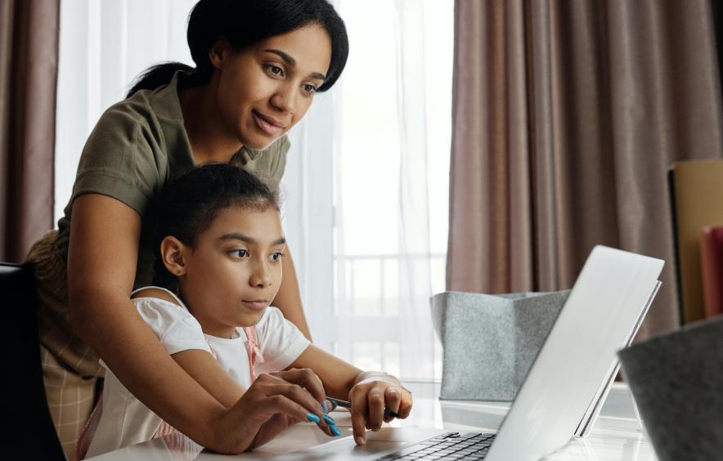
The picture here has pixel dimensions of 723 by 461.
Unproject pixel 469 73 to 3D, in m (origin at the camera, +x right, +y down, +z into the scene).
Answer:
(0.35, -0.52, 2.28)

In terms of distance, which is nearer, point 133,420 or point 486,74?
point 133,420

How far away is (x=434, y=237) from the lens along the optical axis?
237 centimetres

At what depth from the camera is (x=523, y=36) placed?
2.26 m

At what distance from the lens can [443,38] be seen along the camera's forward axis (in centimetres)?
240

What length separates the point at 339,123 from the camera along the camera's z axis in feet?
7.97

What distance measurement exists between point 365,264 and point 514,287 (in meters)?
0.52

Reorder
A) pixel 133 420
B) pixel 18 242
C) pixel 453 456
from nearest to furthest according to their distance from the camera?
pixel 453 456 → pixel 133 420 → pixel 18 242

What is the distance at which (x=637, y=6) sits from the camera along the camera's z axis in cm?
216

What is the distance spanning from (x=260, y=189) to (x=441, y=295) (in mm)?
376

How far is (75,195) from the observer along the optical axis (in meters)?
0.86

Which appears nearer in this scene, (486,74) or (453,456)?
(453,456)

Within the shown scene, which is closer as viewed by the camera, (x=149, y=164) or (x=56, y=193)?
(x=149, y=164)

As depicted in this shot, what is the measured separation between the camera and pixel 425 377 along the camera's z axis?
7.45ft

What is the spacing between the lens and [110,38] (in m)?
2.66

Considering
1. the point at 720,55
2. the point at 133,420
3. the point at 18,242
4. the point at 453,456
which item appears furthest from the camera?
the point at 18,242

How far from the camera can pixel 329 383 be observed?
3.03 feet

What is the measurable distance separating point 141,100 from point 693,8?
176 centimetres

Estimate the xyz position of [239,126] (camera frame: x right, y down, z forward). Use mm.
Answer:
(-177, -151, 1003)

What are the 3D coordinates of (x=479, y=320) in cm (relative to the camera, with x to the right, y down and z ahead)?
(20, 15, 117)

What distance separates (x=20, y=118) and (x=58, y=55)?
0.92 ft

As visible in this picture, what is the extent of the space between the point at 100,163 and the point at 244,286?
23cm

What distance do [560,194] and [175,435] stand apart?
172 cm
